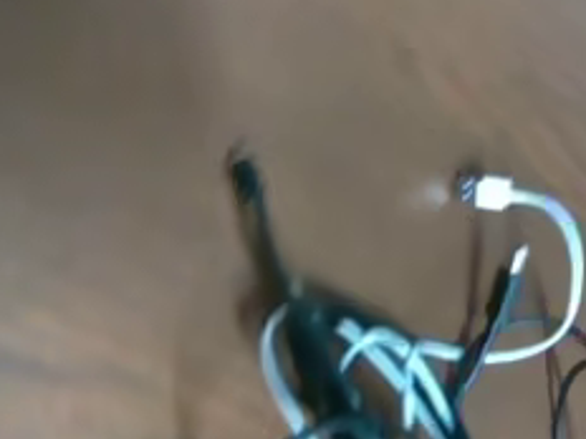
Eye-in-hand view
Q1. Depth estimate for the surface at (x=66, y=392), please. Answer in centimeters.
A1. 29.2 centimetres

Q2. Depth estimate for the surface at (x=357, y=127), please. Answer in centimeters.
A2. 38.0 centimetres

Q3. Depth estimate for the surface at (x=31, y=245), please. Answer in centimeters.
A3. 28.6 centimetres

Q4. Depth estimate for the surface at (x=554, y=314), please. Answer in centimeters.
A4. 46.9 centimetres

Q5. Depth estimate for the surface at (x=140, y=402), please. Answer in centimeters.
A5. 31.0 centimetres

